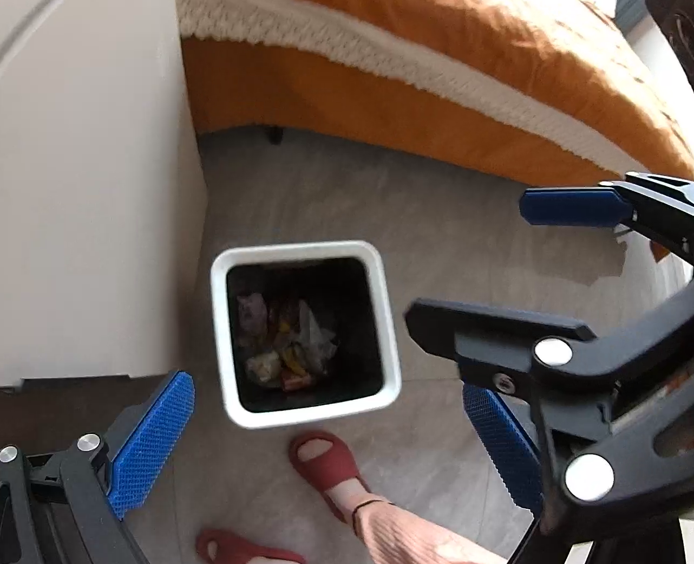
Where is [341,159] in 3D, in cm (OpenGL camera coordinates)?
(-1.1, 30.1, -78.6)

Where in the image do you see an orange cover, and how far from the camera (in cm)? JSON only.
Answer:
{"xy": [432, 17], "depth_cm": 34.3}

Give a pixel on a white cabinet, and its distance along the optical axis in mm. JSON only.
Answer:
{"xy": [43, 190], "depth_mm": 106}

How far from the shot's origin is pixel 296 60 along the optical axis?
16.06 inches

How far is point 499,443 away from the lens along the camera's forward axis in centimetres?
8.1

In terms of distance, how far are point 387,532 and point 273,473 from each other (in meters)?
0.28

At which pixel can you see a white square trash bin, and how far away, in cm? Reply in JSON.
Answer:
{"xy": [387, 331], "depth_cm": 39.8}

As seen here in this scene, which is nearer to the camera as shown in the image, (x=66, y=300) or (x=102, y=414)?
(x=66, y=300)

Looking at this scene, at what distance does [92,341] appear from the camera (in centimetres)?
17.6

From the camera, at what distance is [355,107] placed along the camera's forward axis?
1.746 feet

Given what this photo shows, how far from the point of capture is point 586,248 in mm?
979

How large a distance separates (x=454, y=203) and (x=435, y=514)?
0.79 m

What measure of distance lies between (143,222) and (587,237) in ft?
4.29

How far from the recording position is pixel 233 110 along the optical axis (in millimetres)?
532

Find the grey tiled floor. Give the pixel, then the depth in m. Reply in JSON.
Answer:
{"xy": [324, 202], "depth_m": 0.745}

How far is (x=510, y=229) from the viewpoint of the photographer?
88.1 centimetres

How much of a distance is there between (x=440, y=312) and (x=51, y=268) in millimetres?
182

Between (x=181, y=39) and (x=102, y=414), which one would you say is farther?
(x=102, y=414)

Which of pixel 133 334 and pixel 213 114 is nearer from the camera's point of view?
pixel 133 334

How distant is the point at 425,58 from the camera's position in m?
0.40

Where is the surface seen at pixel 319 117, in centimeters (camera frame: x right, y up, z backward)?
(-4.7, 30.6, -57.1)
